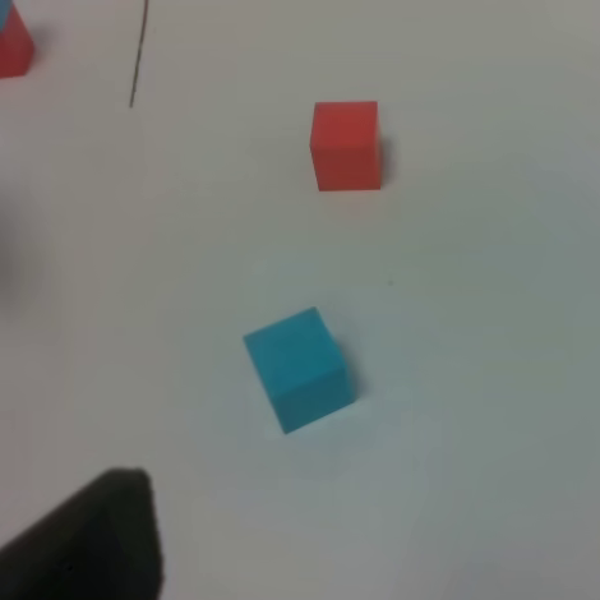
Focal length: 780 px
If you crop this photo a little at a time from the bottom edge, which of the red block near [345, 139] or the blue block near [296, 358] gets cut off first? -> the blue block
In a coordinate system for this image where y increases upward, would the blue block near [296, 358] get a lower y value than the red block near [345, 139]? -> yes
